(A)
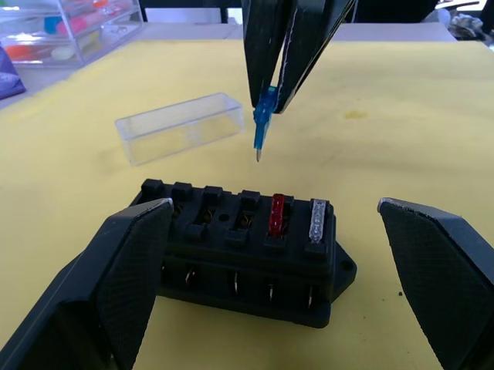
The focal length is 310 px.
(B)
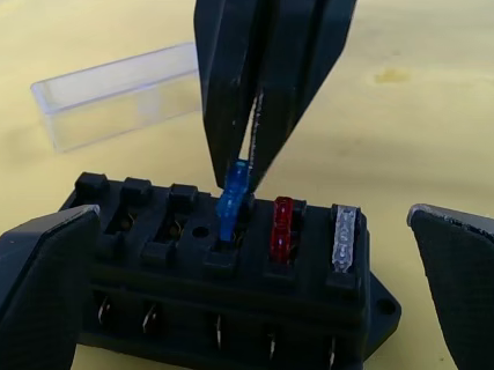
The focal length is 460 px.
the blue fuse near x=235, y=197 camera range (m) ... 0.117
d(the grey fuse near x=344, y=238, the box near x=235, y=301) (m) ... 0.032
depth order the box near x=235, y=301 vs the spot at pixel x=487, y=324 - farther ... box near x=235, y=301
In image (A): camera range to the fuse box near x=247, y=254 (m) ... 0.114
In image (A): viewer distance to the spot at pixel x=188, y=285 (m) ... 0.125
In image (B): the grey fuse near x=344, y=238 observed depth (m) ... 0.118
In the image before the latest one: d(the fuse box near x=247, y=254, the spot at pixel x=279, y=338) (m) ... 0.035
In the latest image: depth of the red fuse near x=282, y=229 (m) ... 0.120
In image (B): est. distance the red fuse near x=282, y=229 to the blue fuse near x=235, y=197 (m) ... 0.015
